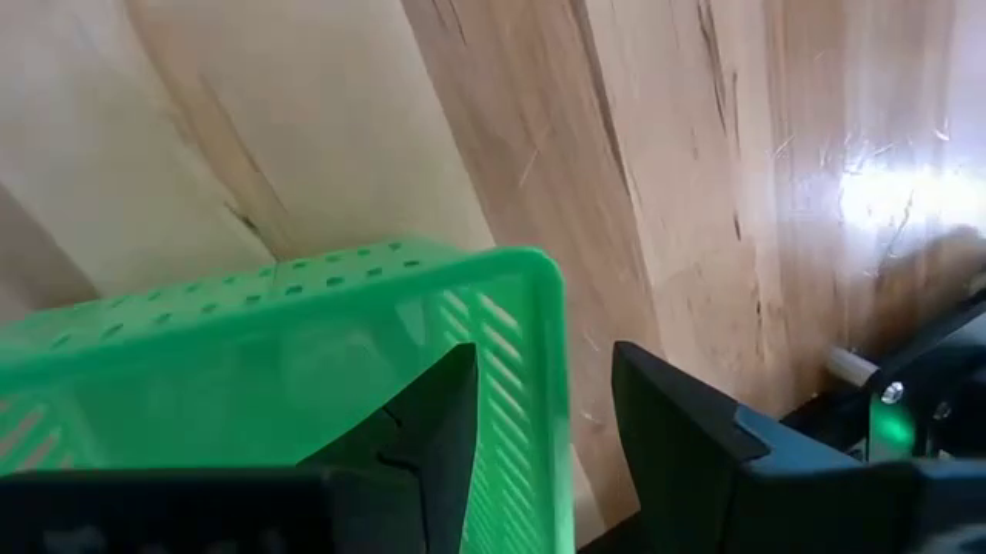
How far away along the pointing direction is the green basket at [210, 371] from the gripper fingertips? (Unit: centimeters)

1.1

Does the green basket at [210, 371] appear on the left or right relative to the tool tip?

left

